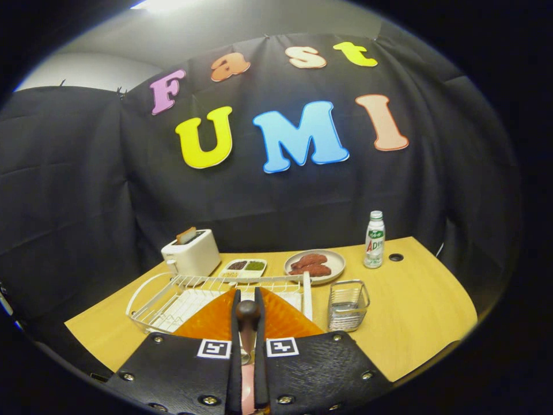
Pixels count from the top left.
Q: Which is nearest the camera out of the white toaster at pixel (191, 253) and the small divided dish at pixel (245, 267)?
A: The white toaster
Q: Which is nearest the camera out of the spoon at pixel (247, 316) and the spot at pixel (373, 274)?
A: The spoon at pixel (247, 316)
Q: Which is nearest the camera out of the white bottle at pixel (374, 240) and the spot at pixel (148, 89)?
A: The white bottle at pixel (374, 240)
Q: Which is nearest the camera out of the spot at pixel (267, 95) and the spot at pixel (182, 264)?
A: The spot at pixel (182, 264)
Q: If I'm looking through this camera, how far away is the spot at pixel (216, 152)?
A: About 76 centimetres
